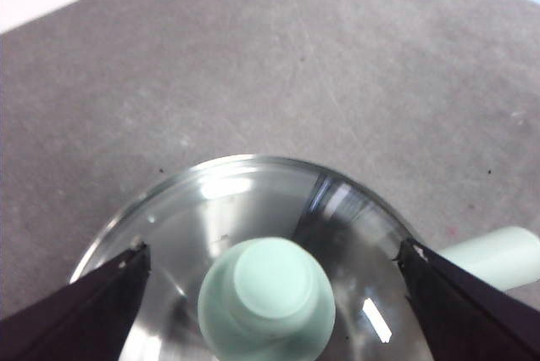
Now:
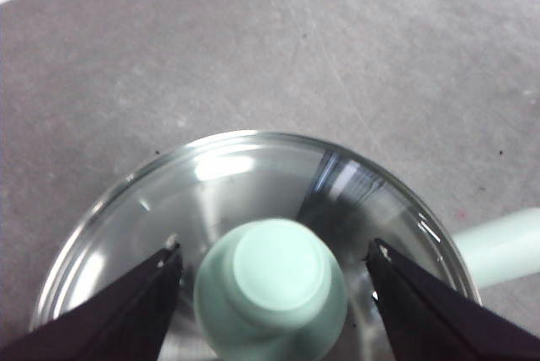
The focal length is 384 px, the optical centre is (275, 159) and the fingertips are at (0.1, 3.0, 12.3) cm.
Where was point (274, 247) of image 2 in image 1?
[270, 263]
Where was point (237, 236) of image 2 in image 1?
[237, 253]
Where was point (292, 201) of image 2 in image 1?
[289, 220]
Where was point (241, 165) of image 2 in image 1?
[241, 186]
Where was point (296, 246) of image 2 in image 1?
[289, 262]
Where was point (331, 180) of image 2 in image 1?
[325, 201]
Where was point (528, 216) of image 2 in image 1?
[511, 233]
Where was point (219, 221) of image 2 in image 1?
[221, 237]
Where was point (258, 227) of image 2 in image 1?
[255, 245]
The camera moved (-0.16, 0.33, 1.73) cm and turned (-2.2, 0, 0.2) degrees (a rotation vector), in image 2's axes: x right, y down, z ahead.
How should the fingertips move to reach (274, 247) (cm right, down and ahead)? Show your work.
Match in image 1: (270, 263)
Lens distortion: small
With the camera's turn undone = (270, 263) rotated by (2.2, 0, -0.2) degrees = (270, 247)
Disparity in x = 270 − 274 = -4 px, too small to triangulate
Depth by eye ≈ 11.0 cm
Right of the camera = (x − centre x) × depth / focal length = (274 − 275) × 11.0 / 384 = 0.0 cm
Down from the camera = (y − centre y) × depth / focal length = (247 − 159) × 11.0 / 384 = 2.5 cm
Offset = (right, down, depth) − fingertips = (0.0, 2.5, 11.0) − (0.1, 3.0, 12.3) = (-0.1, -0.5, -1.3) cm
Would the fingertips close on that exact spot? yes
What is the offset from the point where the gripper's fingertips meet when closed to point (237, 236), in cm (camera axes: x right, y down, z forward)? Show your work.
Match in image 1: (237, 253)
Lens distortion: small
With the camera's turn undone = (237, 253) rotated by (2.2, 0, -0.2) degrees = (238, 238)
Disparity in y = 238 − 236 = 2 px, too small to triangulate
Depth by eye ≈ 11.6 cm
Right of the camera = (x − centre x) × depth / focal length = (237 − 275) × 11.6 / 384 = -1.1 cm
Down from the camera = (y − centre y) × depth / focal length = (236 − 159) × 11.6 / 384 = 2.3 cm
Offset = (right, down, depth) − fingertips = (-1.1, 2.3, 11.6) − (0.1, 3.0, 12.3) = (-1.2, -0.7, -0.7) cm
Would the fingertips close on that exact spot? yes
